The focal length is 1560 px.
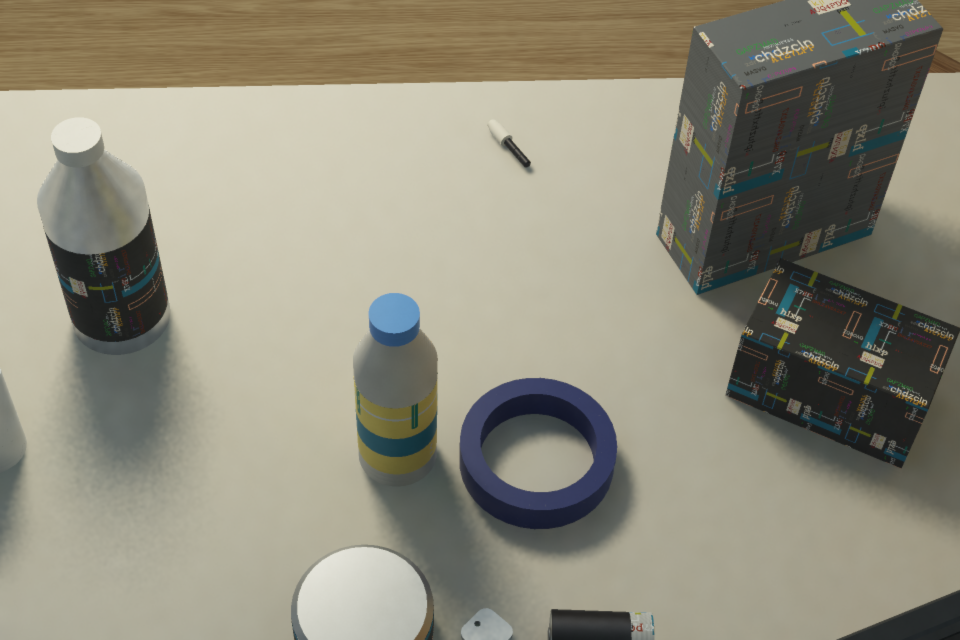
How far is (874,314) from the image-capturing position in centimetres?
102.2

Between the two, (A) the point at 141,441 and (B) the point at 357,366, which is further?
(A) the point at 141,441

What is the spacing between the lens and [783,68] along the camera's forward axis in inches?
38.17

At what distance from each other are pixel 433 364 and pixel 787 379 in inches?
9.61

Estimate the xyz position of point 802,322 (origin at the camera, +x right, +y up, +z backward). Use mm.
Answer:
(211, -2, -1016)

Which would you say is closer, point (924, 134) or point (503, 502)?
point (503, 502)

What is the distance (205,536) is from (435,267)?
266mm

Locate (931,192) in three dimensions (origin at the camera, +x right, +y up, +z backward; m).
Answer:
(0.344, 0.097, -1.187)

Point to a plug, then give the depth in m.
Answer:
[507, 141], 1.196 m

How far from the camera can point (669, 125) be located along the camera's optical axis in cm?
122.3

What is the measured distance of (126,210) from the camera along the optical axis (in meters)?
0.98

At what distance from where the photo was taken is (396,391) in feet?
3.05

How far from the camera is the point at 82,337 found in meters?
1.07

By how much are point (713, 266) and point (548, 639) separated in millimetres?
310

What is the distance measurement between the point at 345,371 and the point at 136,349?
5.72 inches

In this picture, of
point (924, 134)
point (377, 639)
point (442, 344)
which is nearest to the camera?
point (377, 639)

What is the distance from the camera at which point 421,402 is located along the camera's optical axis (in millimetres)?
948

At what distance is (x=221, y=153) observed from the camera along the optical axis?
119.1cm

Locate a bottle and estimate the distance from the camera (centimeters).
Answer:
(102, 243), 98.1 centimeters
